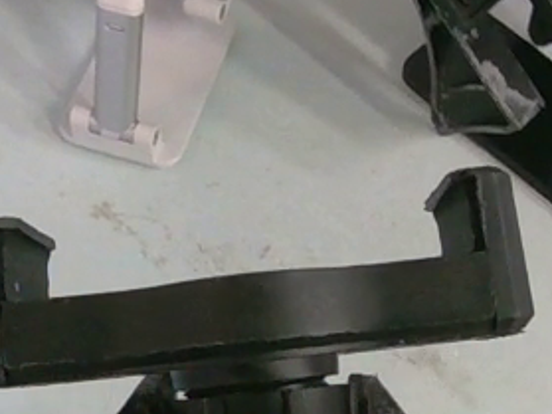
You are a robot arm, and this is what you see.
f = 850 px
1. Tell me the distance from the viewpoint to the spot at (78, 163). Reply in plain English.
Around 17.4 in.
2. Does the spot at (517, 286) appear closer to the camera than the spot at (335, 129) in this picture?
yes
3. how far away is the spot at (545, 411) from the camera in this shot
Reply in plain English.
That's 15.1 in.
